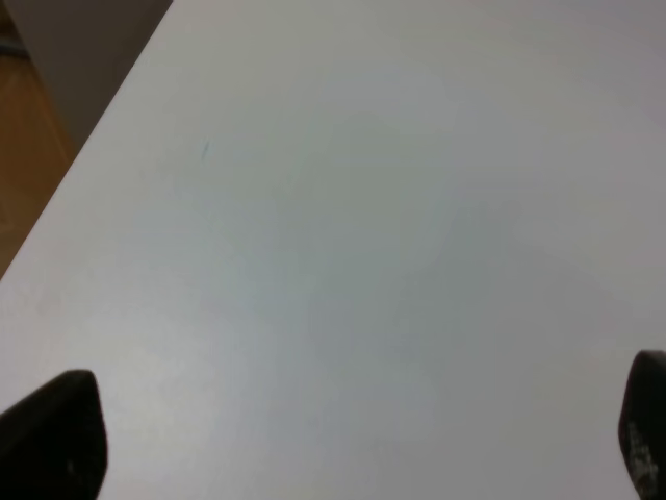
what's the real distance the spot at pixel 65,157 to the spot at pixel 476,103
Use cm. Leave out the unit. 122
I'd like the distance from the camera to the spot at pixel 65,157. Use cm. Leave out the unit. 147
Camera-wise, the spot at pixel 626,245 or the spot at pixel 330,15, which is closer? spot at pixel 626,245
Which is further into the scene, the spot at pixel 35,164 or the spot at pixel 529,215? spot at pixel 35,164
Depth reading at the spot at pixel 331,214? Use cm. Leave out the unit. 43
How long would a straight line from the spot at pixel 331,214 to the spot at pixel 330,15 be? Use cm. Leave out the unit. 20
